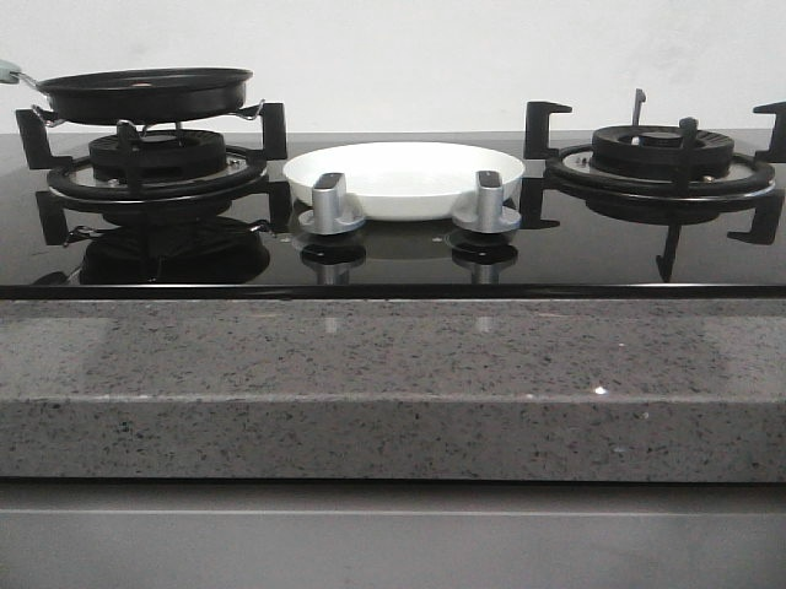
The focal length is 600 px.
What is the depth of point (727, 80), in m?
0.761
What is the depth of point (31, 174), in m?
0.821
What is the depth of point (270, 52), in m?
0.756
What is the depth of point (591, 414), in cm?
23.3
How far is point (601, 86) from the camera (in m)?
0.765
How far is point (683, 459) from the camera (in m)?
0.241
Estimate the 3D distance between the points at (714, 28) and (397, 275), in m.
0.504
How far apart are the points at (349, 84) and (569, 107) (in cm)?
28.2
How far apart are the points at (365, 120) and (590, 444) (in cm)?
62.6
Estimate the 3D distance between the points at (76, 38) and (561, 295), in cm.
73.3
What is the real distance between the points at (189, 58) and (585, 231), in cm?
56.6
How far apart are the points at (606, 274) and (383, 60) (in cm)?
42.2
